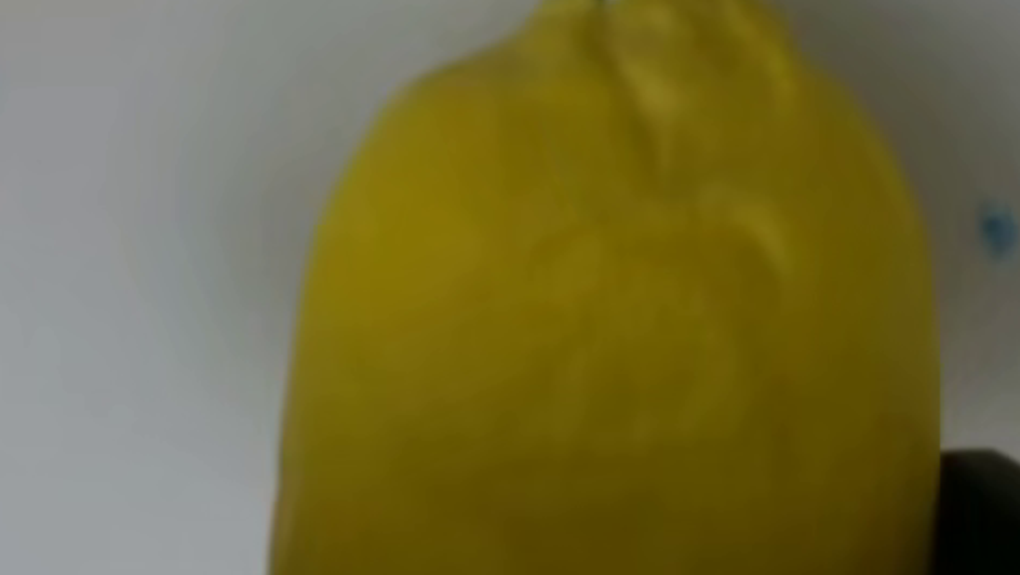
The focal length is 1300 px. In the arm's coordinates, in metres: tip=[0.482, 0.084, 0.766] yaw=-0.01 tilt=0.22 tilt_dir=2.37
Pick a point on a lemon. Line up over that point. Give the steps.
Lemon: pixel (612, 385)
Spot straight below the gripper: (437, 533)
Offset right in the image: about 0.015 m
Offset up in the image: about 0.018 m
Image right, in the arm's axes = (cos(yaw), sin(yaw)) = (cos(-0.01), sin(-0.01)) = (1.000, -0.010)
Image up, in the arm's axes = (-sin(yaw), cos(yaw)) = (0.010, 1.000)
Move = offset right * image right + offset up * image up = 0.015 * (1.000, -0.010) + 0.018 * (0.010, 1.000) = (0.015, 0.018) m
Target = tip + move = (0.482, 0.084) + (0.015, 0.018) = (0.497, 0.102) m
Length of the move = sqrt(0.015^2 + 0.018^2) = 0.023 m
Lined up to begin with (within 0.02 m)? 0.023 >= 0.02, so no
